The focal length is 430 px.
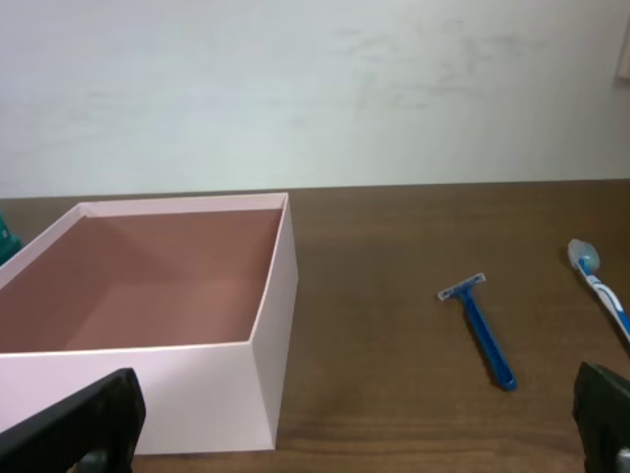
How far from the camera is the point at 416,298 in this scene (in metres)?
0.39

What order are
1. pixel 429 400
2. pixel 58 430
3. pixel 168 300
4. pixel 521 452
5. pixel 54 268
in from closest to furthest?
1. pixel 58 430
2. pixel 521 452
3. pixel 429 400
4. pixel 54 268
5. pixel 168 300

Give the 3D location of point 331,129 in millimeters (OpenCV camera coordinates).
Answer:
(24, -148, 591)

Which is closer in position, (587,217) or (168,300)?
(168,300)

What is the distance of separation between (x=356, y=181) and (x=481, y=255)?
0.795 feet

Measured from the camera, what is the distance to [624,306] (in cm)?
35.1

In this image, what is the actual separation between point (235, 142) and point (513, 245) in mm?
395

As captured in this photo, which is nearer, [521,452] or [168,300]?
[521,452]

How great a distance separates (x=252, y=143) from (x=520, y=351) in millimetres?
444

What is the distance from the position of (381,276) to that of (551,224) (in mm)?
233

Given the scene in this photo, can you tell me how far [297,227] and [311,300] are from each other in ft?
0.48

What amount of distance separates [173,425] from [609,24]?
24.56 inches

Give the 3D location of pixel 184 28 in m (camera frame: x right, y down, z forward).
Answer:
(-0.162, -0.261, 0.543)

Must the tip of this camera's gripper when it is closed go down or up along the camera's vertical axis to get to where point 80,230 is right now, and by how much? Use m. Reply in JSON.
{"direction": "up", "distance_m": 0.040}

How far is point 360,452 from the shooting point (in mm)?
260

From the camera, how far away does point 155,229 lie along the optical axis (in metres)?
0.41

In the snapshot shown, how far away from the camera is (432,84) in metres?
0.55

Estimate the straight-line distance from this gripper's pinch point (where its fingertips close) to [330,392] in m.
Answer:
0.22

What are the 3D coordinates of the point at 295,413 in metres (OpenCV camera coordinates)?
(-0.012, 0.120, 0.290)

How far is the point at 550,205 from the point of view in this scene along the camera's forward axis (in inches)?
20.82

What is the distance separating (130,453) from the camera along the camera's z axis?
9.6 centimetres

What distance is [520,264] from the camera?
1.378 ft

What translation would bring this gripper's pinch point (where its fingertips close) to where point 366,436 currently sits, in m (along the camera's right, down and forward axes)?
(0.027, 0.093, 0.175)

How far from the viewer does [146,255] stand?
42.5cm

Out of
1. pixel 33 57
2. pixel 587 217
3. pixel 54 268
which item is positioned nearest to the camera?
pixel 54 268

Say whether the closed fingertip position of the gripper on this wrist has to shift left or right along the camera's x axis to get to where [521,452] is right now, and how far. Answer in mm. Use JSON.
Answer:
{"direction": "right", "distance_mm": 119}
